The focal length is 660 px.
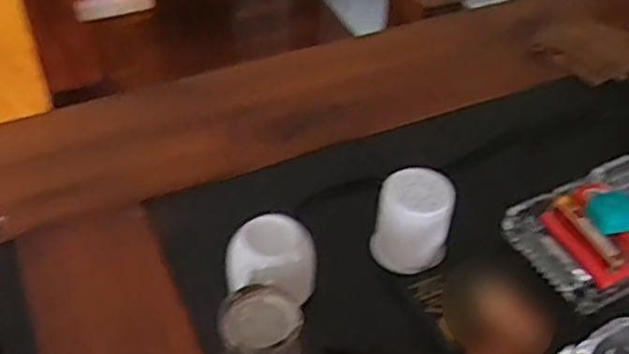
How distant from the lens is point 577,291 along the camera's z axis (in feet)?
1.952

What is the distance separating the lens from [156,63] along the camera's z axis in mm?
1481

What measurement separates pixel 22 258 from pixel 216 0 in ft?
3.118

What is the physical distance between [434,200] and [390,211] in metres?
0.041

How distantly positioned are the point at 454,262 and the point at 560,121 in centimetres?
21.9

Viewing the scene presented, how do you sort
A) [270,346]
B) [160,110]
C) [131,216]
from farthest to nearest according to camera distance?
[160,110], [131,216], [270,346]

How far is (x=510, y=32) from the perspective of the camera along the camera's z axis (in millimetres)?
940

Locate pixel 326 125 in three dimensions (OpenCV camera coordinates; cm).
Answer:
(1.4, -6.1, 79.9)

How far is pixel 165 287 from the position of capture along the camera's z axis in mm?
607

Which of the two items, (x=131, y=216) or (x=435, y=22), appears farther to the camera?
(x=435, y=22)

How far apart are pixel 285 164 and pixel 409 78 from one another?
0.226 meters

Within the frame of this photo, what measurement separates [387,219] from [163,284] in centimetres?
21.5

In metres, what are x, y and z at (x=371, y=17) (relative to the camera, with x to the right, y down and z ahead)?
(0.127, -0.357, 1.486)

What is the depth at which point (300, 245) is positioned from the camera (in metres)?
0.581

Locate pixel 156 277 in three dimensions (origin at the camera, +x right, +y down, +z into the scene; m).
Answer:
(-0.145, 0.093, 0.611)

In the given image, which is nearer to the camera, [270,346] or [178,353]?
[270,346]

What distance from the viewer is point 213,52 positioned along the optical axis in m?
1.491

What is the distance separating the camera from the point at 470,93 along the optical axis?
86.6cm

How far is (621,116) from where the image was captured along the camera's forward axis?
2.679 ft

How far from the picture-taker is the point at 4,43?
155.5cm

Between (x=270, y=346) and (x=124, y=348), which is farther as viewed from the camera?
(x=124, y=348)

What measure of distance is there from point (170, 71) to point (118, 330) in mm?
1002

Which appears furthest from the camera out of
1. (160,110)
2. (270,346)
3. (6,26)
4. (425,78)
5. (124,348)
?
(6,26)
